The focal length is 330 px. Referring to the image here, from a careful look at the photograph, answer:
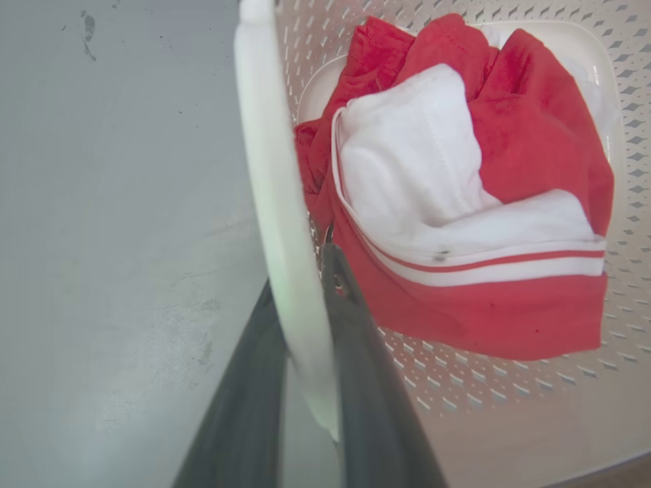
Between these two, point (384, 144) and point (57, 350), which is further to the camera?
point (57, 350)

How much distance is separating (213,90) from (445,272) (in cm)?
25.4

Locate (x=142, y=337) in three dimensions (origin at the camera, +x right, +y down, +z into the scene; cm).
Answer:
(-16.0, 8.2, 28.9)

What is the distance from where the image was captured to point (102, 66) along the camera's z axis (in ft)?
0.908

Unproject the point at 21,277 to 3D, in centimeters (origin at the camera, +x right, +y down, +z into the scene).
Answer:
(-26.8, 3.0, 28.0)

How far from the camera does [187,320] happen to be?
29.1cm

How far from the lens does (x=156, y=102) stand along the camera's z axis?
0.926ft

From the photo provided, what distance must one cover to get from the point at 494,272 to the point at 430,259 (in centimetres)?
2.6

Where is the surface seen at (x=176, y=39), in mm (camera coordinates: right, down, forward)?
(-131, -180, 280)

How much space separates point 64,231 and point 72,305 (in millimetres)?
65

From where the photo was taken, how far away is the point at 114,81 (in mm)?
278

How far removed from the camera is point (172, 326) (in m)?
0.291

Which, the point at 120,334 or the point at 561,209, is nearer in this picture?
the point at 561,209

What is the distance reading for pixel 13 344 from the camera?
0.283m

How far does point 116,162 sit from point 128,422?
23.1cm

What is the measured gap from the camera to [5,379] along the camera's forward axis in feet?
0.932

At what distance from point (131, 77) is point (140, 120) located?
0.128 ft

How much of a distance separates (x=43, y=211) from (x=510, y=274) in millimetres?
355

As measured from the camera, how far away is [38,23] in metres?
0.269

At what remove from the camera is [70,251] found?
283mm
